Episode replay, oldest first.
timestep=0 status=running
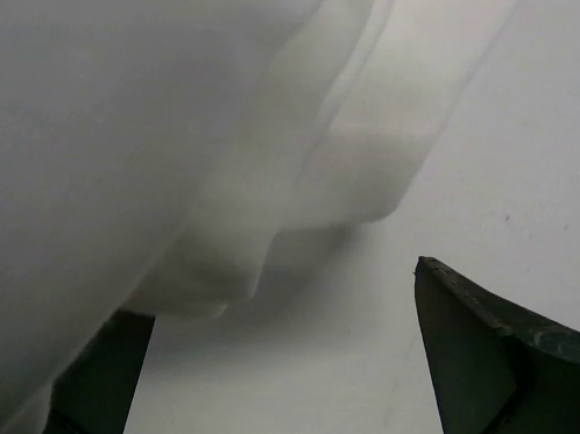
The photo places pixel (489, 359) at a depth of 8.8 cm.
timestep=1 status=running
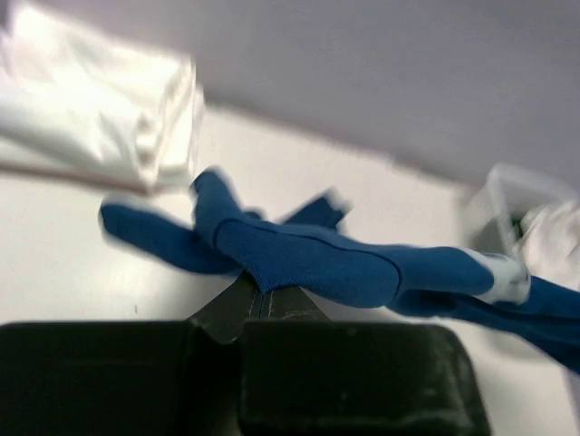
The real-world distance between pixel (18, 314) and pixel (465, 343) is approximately 70.7 cm.
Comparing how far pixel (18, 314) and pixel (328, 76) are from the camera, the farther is pixel (328, 76).
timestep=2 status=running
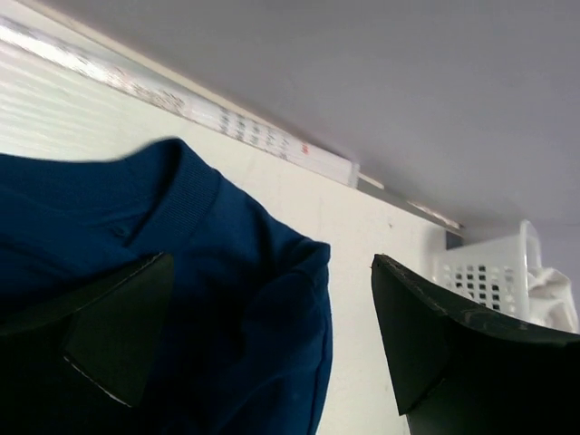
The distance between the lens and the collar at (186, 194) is 15.5 cm.
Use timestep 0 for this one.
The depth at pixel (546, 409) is 6.7 cm.
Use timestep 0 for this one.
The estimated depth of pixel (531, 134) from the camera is 18.5 cm.
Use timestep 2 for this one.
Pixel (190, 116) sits 17.6 cm from the camera.
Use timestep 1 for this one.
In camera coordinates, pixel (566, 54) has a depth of 53.7 cm.
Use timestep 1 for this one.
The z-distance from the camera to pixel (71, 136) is 44.1 cm.
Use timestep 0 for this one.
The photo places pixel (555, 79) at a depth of 17.8 cm.
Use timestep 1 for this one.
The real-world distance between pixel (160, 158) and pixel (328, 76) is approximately 31.5 cm.
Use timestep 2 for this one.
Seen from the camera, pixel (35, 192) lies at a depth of 11.6 cm.
